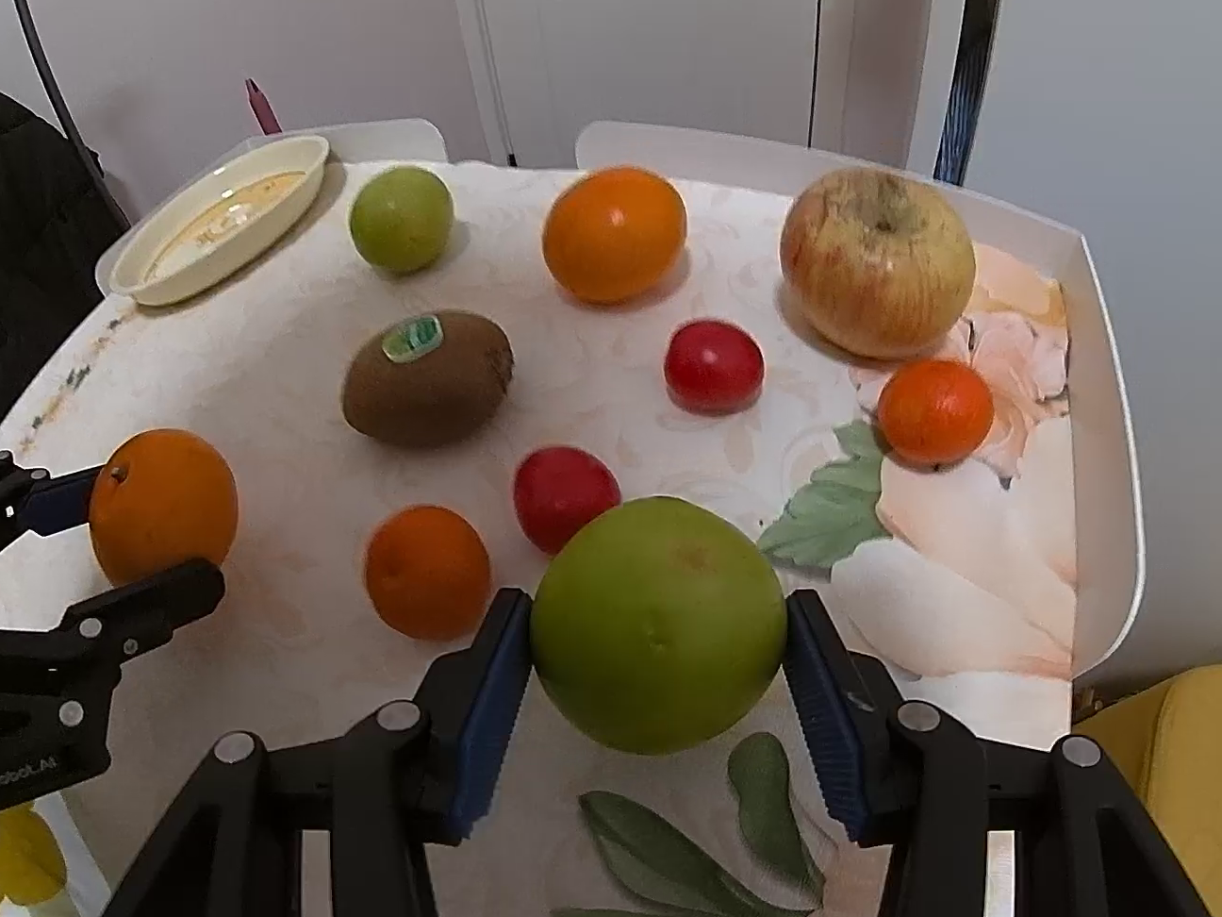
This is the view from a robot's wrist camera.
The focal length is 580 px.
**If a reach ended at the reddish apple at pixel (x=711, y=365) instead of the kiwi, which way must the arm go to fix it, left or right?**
left

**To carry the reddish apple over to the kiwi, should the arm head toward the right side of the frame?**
no

